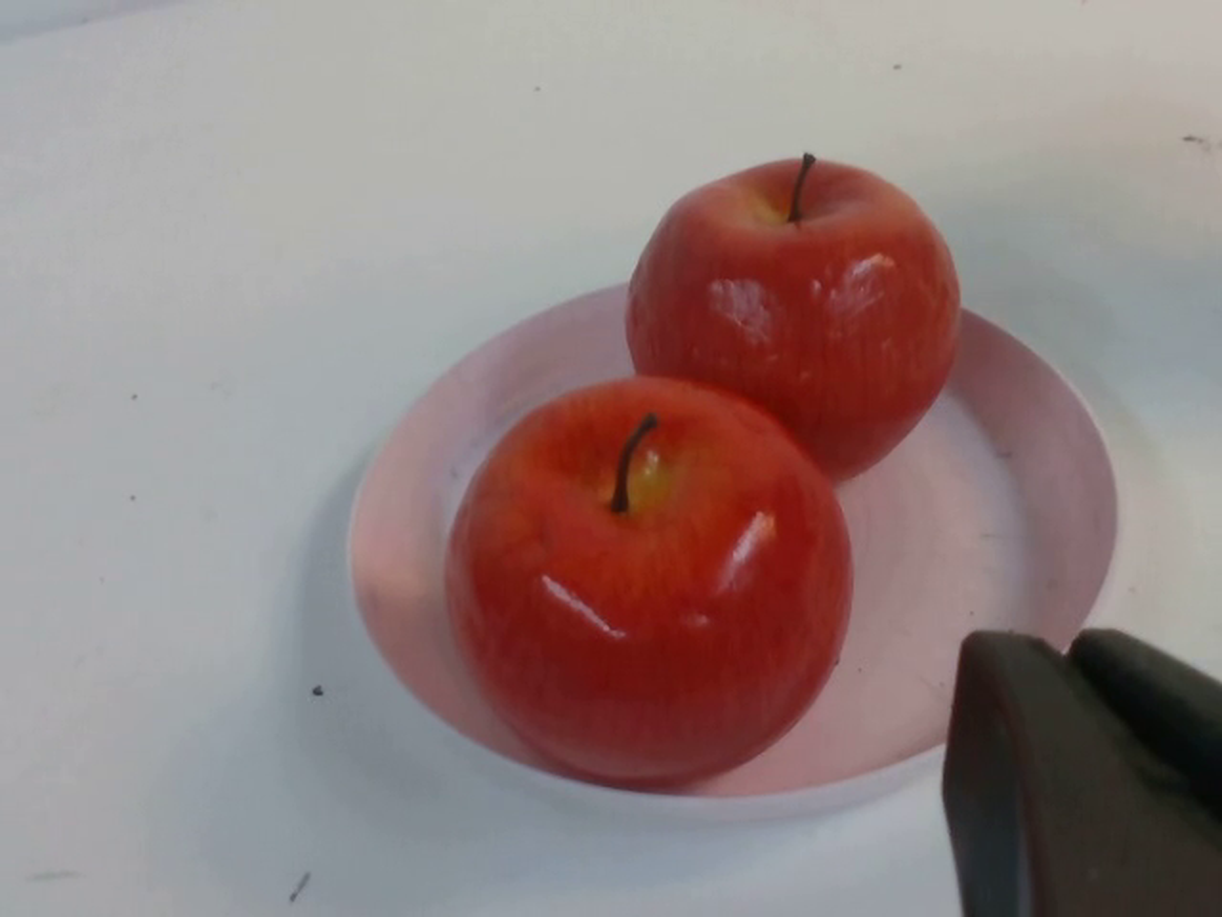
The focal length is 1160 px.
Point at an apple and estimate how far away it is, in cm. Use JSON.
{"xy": [652, 568], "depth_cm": 20.8}
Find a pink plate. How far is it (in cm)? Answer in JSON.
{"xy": [982, 526], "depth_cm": 28.9}
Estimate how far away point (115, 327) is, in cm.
41.5
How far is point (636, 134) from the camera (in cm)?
47.0
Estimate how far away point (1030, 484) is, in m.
0.295
